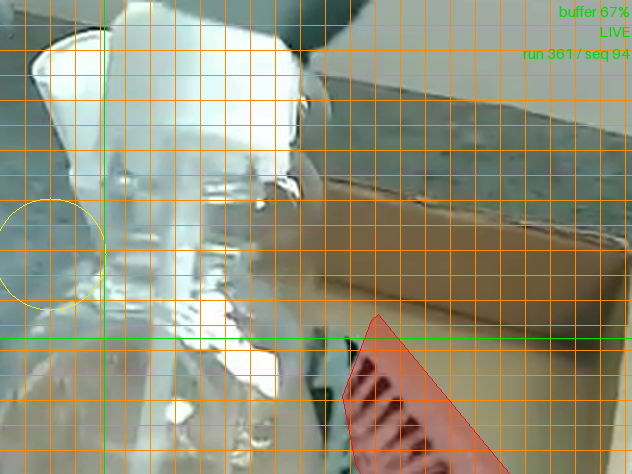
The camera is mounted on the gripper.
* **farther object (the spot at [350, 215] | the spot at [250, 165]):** the spot at [350, 215]
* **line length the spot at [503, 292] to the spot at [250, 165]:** 24.5 centimeters
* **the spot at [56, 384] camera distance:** 11.3 centimeters
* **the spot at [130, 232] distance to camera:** 11.6 centimeters
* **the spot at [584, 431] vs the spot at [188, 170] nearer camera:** the spot at [188, 170]
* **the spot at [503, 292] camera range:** 35.2 centimeters
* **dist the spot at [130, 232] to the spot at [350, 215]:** 24.3 centimeters
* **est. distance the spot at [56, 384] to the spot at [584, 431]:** 23.9 centimeters
